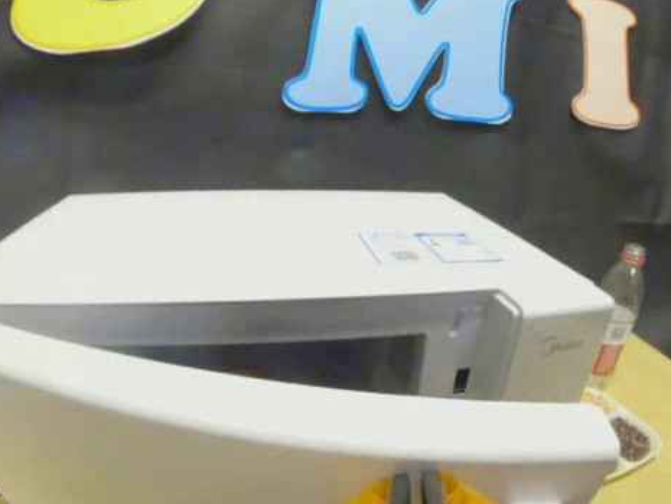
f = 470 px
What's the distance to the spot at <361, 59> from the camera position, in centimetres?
Somewhere near 58.9 centimetres.
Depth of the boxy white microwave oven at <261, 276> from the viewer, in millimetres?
256 millimetres from the camera.
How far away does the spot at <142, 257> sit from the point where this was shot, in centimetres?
Looks like 27.7 centimetres.
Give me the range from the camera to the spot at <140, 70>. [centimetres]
That's 51.9 centimetres.
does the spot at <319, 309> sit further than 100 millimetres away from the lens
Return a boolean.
true
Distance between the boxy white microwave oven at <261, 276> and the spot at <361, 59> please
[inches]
Close to 18.3 inches.
